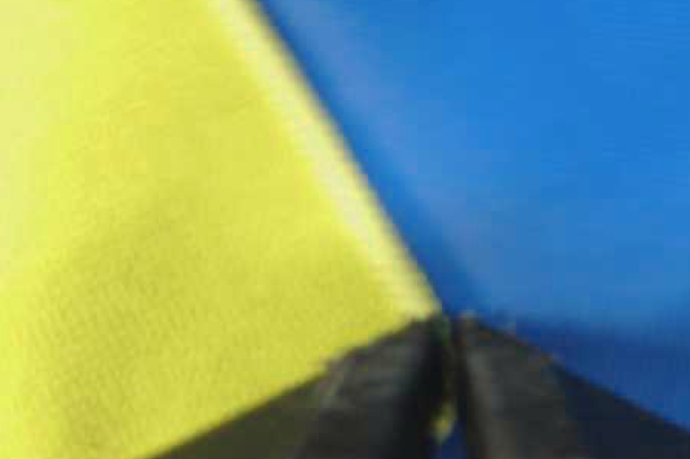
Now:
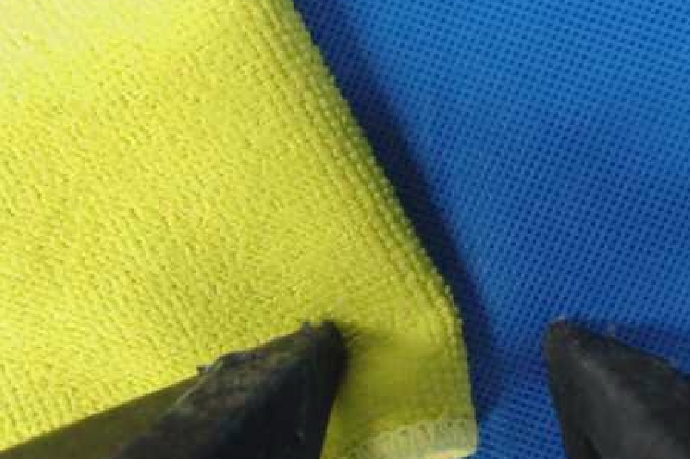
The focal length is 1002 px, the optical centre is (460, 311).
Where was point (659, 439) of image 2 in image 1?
on the gripper
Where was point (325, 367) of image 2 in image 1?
on the gripper
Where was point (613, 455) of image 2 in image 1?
on the gripper
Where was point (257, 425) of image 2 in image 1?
on the gripper
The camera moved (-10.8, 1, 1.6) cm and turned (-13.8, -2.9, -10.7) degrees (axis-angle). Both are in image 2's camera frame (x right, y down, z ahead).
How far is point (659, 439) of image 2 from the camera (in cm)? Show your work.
Same point in image 1: it moves with the camera, so can't triangulate
Depth: about 10.2 cm
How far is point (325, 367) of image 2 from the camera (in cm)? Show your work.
Same point in image 1: it moves with the camera, so can't triangulate
Depth: about 15.1 cm
